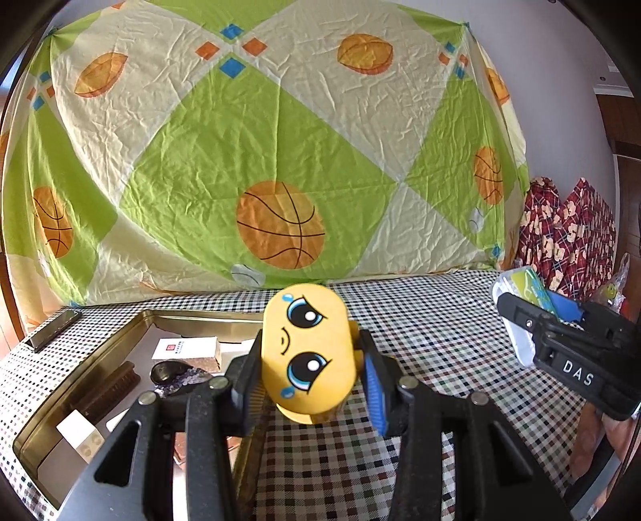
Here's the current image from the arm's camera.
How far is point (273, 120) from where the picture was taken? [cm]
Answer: Looks like 35.9 cm.
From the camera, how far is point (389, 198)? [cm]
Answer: Looks like 45.2 cm.
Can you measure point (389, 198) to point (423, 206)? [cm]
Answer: I get 8.8 cm.
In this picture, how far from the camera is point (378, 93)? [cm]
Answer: Roughly 38.2 cm from the viewpoint.
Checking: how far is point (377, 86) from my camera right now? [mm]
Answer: Point (377, 86) sits about 377 mm away.
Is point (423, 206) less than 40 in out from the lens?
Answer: yes
